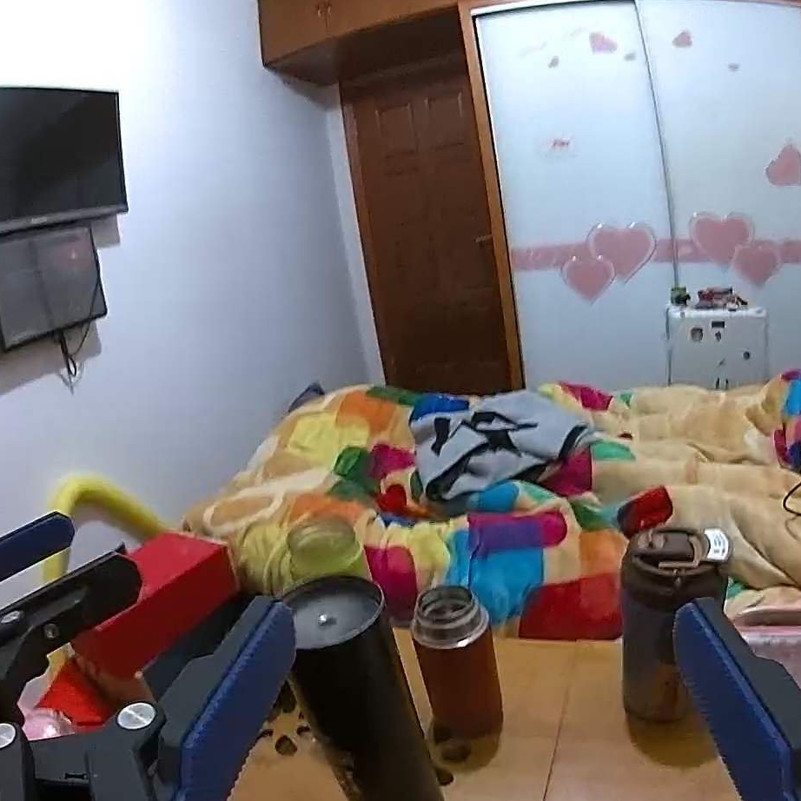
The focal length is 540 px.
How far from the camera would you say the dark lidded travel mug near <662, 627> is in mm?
About 353 mm.
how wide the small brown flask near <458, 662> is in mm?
Close to 58 mm.
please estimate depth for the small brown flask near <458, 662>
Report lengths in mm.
Estimated at 375 mm.
